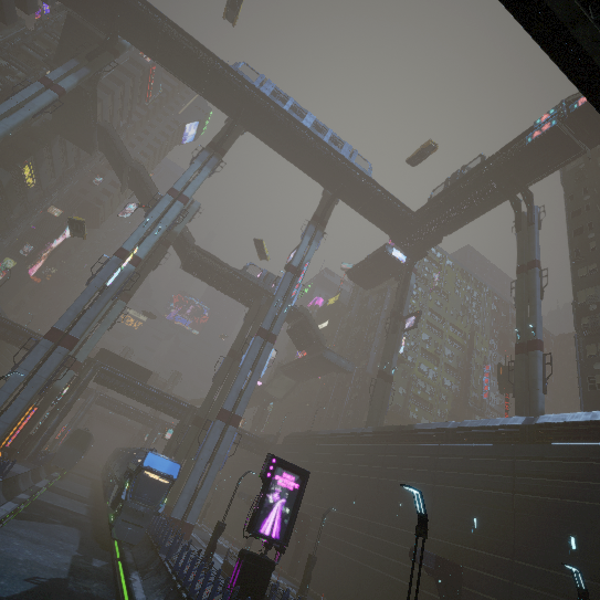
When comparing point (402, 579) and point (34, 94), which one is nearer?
point (402, 579)

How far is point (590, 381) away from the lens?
28.6 m

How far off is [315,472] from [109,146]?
51.0m

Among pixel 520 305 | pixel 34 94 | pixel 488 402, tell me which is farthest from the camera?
pixel 488 402

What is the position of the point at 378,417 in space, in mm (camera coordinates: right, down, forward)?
(9295, 13677, 41285)

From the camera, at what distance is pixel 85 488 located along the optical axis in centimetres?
4791

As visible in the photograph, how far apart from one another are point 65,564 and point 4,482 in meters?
12.3

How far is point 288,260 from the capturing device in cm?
4693

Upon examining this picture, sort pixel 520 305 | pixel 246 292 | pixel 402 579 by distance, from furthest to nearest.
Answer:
pixel 246 292
pixel 520 305
pixel 402 579

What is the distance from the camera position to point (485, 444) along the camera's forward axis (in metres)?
22.9

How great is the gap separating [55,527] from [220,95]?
43.5 m

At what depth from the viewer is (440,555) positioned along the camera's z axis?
21844 mm

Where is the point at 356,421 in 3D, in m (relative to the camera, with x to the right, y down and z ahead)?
(9.06, 19.16, 55.94)

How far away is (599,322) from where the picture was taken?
3030 cm

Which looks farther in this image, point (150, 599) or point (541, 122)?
point (541, 122)

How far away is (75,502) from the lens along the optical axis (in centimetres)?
3530

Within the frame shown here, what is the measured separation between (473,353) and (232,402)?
51.9 metres

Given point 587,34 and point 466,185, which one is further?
point 466,185

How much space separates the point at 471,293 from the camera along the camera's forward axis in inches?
3012

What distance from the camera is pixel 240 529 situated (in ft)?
156

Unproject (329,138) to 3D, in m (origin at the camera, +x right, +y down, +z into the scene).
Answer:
(4.22, -22.24, 48.04)

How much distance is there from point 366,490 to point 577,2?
109ft

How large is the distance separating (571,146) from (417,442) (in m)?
31.8
